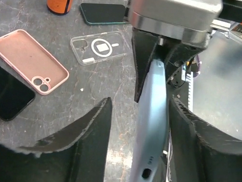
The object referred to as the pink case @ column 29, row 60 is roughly 15.6 centimeters long.
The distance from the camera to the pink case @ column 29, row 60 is 43.4 centimeters.
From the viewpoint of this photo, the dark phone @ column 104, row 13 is 59.5 centimeters away.
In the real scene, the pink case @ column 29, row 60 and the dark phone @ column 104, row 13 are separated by 25.2 centimeters, point to point.
